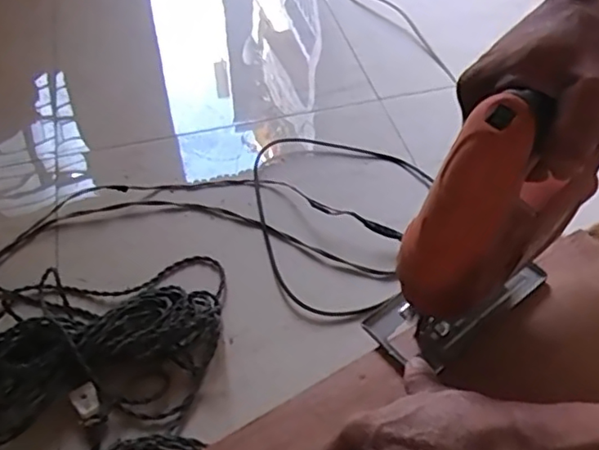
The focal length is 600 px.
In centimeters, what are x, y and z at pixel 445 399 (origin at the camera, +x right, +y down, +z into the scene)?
(7.9, 9.5, 33.4)

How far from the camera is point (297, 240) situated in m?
0.91

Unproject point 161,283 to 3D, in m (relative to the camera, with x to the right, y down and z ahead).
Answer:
(-0.199, 0.084, 0.856)

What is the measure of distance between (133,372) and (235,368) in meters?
0.13

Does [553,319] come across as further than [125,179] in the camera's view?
No

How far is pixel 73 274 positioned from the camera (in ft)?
2.83

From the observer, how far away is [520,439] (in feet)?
0.94

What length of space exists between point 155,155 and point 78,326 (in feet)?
1.09

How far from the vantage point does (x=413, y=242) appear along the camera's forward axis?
374 mm

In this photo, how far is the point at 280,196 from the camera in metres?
0.94

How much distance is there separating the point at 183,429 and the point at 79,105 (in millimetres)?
1177

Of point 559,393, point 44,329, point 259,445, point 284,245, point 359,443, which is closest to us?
point 359,443

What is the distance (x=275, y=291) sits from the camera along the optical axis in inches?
33.73

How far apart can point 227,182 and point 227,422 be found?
14.96 inches

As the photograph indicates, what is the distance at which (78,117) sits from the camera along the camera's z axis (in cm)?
163.9

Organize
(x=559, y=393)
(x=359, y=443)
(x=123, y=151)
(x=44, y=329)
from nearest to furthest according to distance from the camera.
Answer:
1. (x=359, y=443)
2. (x=559, y=393)
3. (x=44, y=329)
4. (x=123, y=151)

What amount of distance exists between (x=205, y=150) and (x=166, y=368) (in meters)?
0.39

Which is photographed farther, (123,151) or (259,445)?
(123,151)

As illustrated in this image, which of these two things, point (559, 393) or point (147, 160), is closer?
point (559, 393)

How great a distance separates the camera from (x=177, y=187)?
96.8 cm

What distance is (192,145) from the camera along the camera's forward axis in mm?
1026

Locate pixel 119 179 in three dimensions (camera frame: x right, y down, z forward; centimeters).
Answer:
(-29.4, -7.4, 96.4)

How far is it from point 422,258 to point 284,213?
579mm
